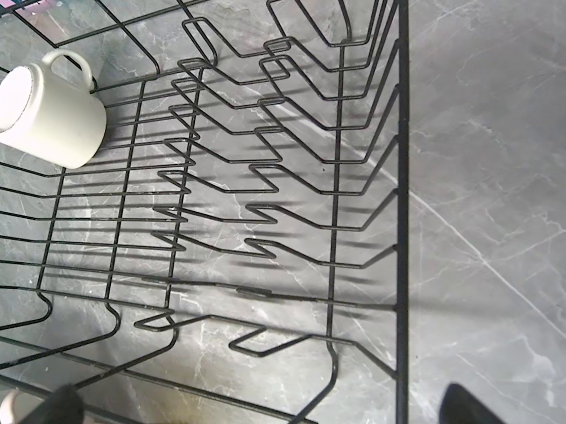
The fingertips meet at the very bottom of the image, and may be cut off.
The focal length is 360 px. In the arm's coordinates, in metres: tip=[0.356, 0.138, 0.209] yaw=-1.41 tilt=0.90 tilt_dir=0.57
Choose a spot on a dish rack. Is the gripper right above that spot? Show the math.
Dish rack: pixel (188, 275)
Going straight down, the gripper lands at: (373, 364)
Error right in the image ≈ -0.162 m
Error up in the image ≈ 0.067 m
Image right, in the arm's axes = (cos(yaw), sin(yaw)) = (cos(-1.41), sin(-1.41)) = (0.160, -0.987)
Image up, in the arm's axes = (-sin(yaw), cos(yaw)) = (0.987, 0.160)
Move = error right * image right + error up * image up = -0.162 * (0.160, -0.987) + 0.067 * (0.987, 0.160) = (0.040, 0.171) m
Target = tip + move = (0.356, 0.138) + (0.040, 0.171) = (0.396, 0.309) m
Length of the move = sqrt(0.040^2 + 0.171^2) = 0.176 m
Lined up (within 0.02 m)? 0.176 >= 0.02, so no
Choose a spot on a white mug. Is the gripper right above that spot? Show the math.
White mug: pixel (48, 119)
Going straight down, the gripper lands at: (373, 364)
Error right in the image ≈ -0.273 m
Error up in the image ≈ 0.205 m
Image right, in the arm's axes = (cos(yaw), sin(yaw)) = (cos(-1.41), sin(-1.41)) = (0.160, -0.987)
Image up, in the arm's axes = (-sin(yaw), cos(yaw)) = (0.987, 0.160)
Move = error right * image right + error up * image up = -0.273 * (0.160, -0.987) + 0.205 * (0.987, 0.160) = (0.159, 0.302) m
Target = tip + move = (0.356, 0.138) + (0.159, 0.302) = (0.515, 0.440) m
Length of the move = sqrt(0.159^2 + 0.302^2) = 0.341 m
Lined up (within 0.02 m)? 0.341 >= 0.02, so no
